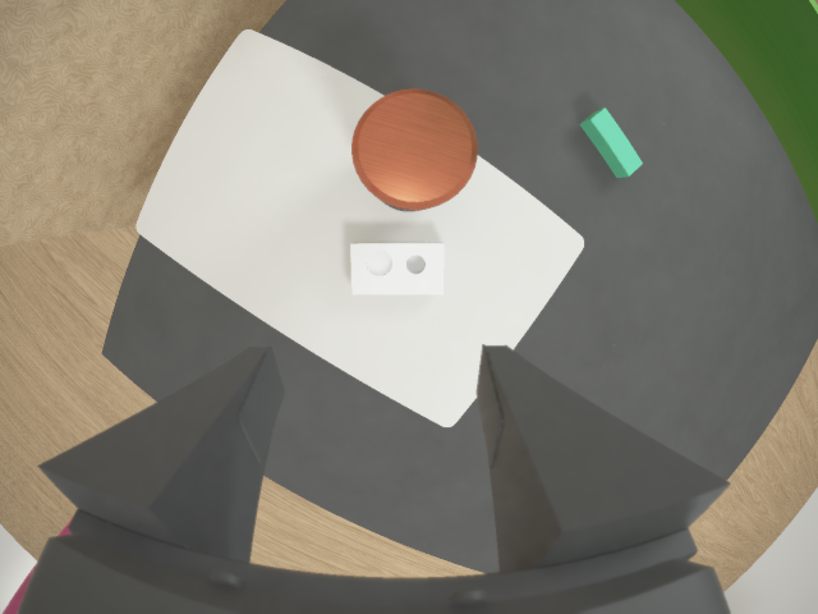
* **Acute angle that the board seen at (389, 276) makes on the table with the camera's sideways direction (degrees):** 0
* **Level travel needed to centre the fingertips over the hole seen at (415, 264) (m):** 0.019
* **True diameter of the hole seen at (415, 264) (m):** 0.016
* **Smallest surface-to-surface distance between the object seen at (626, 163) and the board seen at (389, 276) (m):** 0.172
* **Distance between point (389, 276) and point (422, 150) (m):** 0.134
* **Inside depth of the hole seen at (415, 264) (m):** 0.011
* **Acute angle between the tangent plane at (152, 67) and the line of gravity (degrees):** 0
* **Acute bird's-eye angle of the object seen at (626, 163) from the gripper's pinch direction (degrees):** 49
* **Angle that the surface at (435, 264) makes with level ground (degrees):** 0
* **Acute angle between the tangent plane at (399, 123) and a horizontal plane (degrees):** 0
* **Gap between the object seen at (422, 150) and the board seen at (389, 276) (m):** 0.025
